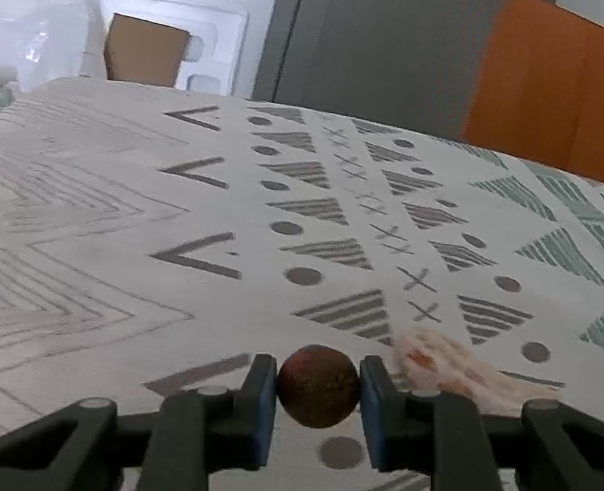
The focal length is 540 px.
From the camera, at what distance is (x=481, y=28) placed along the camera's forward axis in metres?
1.58

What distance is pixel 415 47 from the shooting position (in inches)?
63.07

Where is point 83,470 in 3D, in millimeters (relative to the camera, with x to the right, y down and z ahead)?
(-34, 34, 73)

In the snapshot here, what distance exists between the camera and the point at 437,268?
29.4cm

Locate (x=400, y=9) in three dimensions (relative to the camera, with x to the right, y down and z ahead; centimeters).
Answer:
(29.6, -72.2, 152.3)

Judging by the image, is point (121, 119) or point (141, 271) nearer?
point (141, 271)

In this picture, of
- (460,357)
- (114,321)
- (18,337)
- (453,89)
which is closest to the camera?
(18,337)

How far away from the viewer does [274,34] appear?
1.54 metres

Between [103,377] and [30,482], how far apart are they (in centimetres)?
13.3

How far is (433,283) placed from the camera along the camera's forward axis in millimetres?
284

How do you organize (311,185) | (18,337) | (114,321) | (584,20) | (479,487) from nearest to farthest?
(479,487)
(18,337)
(114,321)
(311,185)
(584,20)

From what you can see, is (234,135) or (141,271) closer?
(141,271)

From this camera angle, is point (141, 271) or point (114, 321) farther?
point (141, 271)

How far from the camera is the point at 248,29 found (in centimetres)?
152.7

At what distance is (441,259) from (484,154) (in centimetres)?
22.2

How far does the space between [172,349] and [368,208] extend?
6.82 inches

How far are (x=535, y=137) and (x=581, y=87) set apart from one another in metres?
0.14

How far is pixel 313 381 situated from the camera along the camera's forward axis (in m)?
0.13

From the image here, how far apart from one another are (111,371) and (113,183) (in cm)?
14.0

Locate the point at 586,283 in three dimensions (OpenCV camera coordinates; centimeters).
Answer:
(19.7, 2.7, 33.5)

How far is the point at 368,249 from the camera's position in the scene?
0.983 ft

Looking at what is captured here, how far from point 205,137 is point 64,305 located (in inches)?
7.45

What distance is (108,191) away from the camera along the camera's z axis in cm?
29.1
